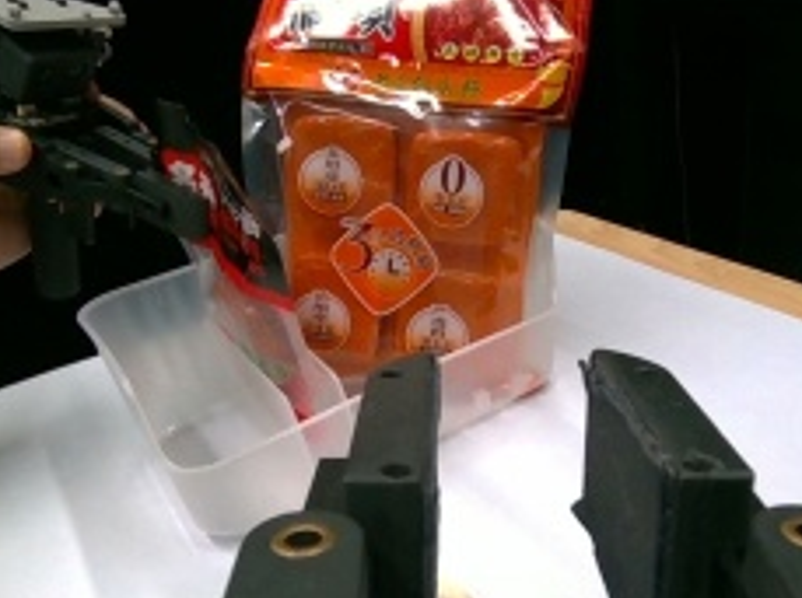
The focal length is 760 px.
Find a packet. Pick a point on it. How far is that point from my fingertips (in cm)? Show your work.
Where the fingertips would meet: pixel (511, 404), depth ≈ 11.2 cm
Packet: pixel (418, 40), depth ≈ 39.9 cm
Forward = object depth - fingertip depth = 39.9 - 11.2 = 28.7 cm
Right of the fingertips ≈ -2.6 cm
Down from the fingertips ≈ -17.5 cm
Straight-line distance = √(forward² + right² + down²) = √(28.7² + (-2.6)² + (-17.5)²) = 33.7 cm
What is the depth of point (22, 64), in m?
0.361
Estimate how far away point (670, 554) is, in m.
0.076
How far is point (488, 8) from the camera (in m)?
0.392
